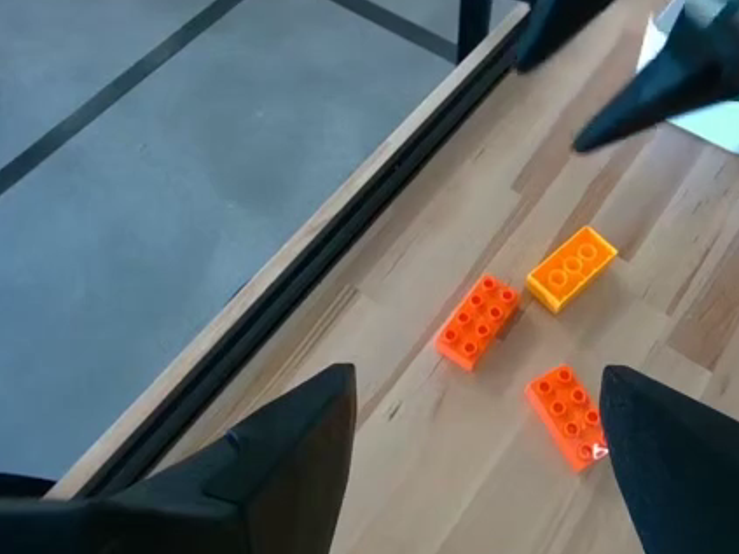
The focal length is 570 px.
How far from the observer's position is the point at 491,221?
450 mm

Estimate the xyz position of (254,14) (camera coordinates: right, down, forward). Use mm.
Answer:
(-358, -831, 1871)

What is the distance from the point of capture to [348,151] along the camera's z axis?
158.0cm

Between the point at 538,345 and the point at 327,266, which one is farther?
the point at 327,266

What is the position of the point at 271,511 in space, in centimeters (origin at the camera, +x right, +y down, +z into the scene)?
(-1.0, 2.5, 6.2)

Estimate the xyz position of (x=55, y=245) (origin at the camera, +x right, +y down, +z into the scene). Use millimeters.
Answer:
(-793, -78, 1540)

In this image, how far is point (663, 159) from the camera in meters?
0.456

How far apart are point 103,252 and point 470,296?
1339 millimetres

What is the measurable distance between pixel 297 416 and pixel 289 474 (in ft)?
0.047

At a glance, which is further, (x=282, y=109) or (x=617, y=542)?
(x=282, y=109)

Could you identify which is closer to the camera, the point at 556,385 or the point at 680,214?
the point at 556,385

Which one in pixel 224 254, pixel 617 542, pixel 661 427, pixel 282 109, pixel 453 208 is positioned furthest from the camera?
pixel 282 109

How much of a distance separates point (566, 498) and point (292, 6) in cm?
186.7

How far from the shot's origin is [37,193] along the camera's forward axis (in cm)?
162.4

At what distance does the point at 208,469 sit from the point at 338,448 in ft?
0.088

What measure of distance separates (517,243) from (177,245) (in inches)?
47.99

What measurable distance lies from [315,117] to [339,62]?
227 mm

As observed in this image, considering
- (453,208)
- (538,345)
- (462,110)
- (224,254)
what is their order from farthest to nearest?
(224,254) > (462,110) > (453,208) > (538,345)

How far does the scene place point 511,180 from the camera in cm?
46.5

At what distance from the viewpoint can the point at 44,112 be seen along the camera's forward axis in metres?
1.758

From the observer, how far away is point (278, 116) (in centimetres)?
166.2

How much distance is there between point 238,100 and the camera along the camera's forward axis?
1.705 meters

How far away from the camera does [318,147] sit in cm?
159.4
